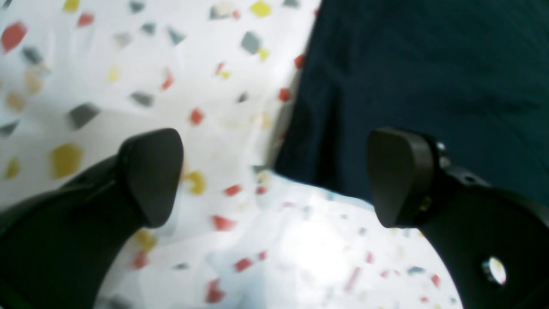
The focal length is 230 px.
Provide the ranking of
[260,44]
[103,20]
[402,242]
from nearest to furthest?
[103,20] → [260,44] → [402,242]

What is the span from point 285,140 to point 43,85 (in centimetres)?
11.8

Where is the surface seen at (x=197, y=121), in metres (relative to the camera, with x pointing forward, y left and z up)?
(0.125, 0.044, 0.019)

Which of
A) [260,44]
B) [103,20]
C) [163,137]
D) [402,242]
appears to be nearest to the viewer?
[163,137]

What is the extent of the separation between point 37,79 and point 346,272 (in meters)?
0.196

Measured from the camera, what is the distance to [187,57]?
0.124m

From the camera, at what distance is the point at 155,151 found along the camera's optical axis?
7.8 cm

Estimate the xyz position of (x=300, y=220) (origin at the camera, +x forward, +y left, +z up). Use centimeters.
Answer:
(14.6, -1.3, -4.0)

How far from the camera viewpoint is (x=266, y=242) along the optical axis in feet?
0.449

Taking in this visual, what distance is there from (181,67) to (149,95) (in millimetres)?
22

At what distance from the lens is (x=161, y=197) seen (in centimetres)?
8.3

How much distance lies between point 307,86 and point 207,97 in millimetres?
64

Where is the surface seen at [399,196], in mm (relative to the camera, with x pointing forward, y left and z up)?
(72, -37, -12)

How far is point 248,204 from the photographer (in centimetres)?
13.3

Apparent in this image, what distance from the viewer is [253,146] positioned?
0.447 feet

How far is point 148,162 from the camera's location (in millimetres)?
74

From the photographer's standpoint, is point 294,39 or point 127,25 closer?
point 127,25

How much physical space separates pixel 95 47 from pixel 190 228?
9.8 cm

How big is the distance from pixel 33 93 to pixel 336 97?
0.490 ft

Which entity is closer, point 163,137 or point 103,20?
point 163,137

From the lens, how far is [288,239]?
0.142 meters

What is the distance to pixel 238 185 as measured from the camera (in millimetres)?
132
